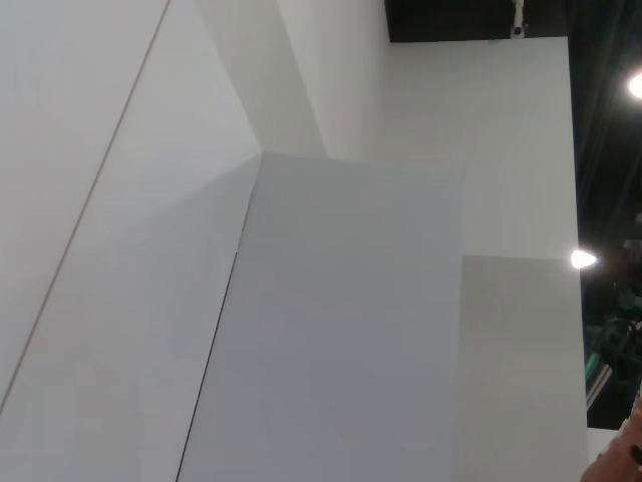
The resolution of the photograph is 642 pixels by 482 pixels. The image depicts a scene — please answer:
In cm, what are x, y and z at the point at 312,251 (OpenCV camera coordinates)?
(-0.3, 1.3, 107.9)

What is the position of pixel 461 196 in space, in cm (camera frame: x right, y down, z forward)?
(26.5, -8.6, 110.0)

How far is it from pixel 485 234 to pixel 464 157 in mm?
352

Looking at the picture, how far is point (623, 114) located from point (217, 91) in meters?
3.661

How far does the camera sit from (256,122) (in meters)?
1.192

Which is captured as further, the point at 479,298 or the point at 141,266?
the point at 479,298

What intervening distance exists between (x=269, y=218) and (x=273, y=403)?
1.107 ft

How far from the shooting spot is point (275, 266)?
42.26 inches

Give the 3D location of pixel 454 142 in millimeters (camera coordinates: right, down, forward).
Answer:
(551, -400, 2402)

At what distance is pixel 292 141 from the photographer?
141.9 cm

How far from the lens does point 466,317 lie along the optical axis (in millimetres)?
2043

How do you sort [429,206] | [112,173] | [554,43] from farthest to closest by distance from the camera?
[554,43], [429,206], [112,173]

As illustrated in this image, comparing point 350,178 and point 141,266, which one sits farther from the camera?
point 350,178

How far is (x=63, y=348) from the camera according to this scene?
66.7cm

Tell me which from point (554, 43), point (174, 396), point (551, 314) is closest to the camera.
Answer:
point (174, 396)

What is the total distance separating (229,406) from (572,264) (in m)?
1.488

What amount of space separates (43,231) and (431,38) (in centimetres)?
235.0

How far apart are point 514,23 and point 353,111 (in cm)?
100.6

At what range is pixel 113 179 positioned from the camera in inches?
29.09

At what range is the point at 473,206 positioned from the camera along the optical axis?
224.3 centimetres

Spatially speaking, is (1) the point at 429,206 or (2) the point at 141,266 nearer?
(2) the point at 141,266

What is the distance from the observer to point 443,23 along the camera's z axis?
2.651 m

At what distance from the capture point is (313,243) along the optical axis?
1.086 metres
